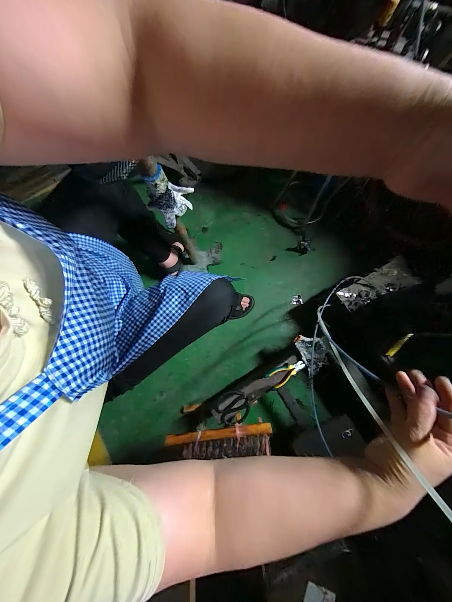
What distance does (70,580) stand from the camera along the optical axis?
140mm

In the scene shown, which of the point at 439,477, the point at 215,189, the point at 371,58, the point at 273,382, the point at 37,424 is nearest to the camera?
the point at 371,58

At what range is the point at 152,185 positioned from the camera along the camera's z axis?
494 mm

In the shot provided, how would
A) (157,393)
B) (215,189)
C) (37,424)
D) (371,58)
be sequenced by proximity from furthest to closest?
(215,189), (157,393), (37,424), (371,58)

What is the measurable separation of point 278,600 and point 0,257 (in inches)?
37.09

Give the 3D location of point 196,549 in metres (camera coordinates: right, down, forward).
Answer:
(-0.030, 0.256, 0.205)

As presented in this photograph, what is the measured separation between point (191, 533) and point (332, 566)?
0.605 m

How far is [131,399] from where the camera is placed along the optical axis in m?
0.897

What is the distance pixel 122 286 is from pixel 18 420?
389 millimetres

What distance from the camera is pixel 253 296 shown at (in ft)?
3.286

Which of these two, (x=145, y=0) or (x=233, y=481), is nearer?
(x=145, y=0)

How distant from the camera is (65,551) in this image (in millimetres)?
144

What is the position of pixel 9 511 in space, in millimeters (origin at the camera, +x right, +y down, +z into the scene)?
(-145, 142, 134)

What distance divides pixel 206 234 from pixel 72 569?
1.093 m

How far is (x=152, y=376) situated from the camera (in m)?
0.921

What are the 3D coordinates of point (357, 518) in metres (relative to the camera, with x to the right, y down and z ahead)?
(0.141, 0.234, 0.215)

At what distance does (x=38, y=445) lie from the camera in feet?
0.540

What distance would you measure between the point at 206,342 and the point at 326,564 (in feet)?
2.412

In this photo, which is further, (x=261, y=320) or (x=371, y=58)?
(x=261, y=320)

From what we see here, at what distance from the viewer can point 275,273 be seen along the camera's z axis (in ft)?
3.347

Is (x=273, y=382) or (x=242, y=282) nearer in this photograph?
(x=273, y=382)

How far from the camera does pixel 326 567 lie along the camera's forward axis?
506mm

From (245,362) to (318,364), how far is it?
1.052 ft
